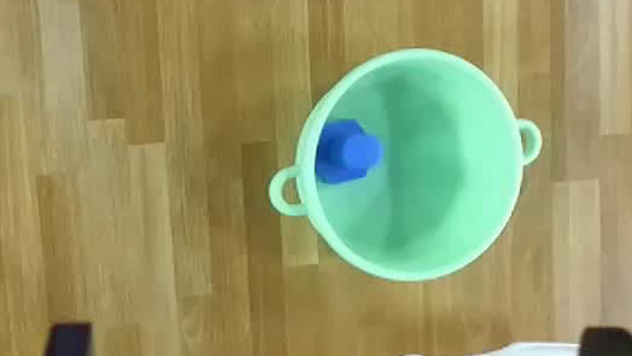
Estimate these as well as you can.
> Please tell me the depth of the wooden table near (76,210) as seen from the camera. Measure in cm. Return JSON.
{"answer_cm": 60.5}
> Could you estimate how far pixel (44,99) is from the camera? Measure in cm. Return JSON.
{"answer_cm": 59.4}
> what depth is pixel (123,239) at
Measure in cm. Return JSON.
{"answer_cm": 61.8}
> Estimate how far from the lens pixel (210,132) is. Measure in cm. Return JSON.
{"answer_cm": 63.3}
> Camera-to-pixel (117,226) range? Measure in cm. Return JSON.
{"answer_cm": 61.6}
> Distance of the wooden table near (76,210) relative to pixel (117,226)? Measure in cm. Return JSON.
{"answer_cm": 3.1}
